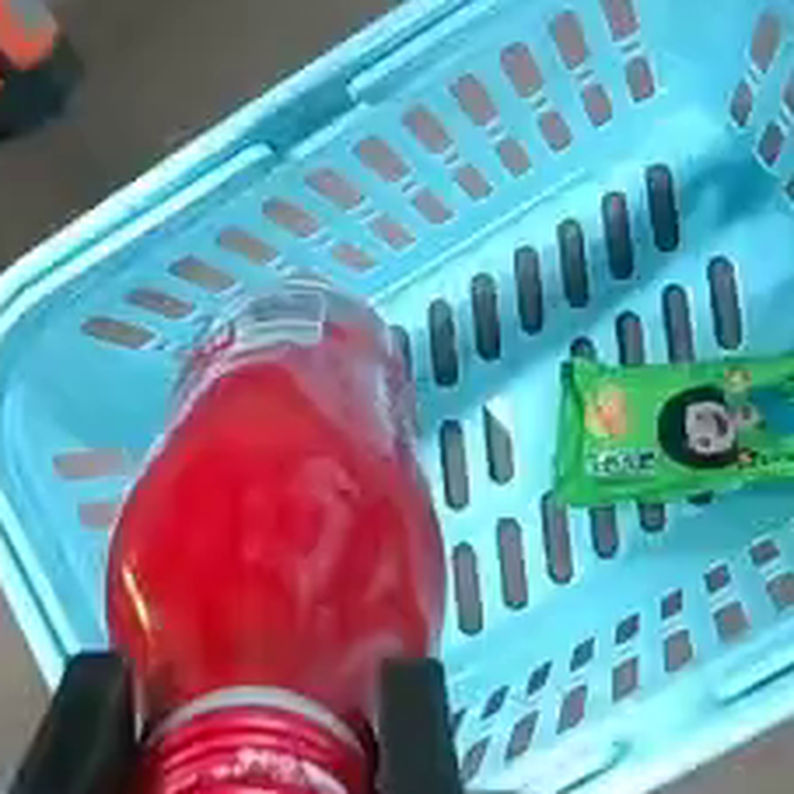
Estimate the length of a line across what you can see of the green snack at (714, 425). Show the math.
True size ≈ 4.8 cm
Edge pixels: (712, 365), (718, 491)
Size in the image = √((718 − 712)² + (491 − 365)²) = 126 px
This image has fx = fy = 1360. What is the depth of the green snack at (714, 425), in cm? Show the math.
Distance from the camera = focal length × true size / size in the image = 1360 × 4.8 / 126 = 51.8 cm
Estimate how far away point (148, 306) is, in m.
0.488
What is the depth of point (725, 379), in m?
0.523
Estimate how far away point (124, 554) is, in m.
0.181
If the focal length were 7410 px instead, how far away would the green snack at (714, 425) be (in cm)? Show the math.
Distance from the camera = focal length × true size / size in the image = 7410 × 4.8 / 126 = 282.3 cm
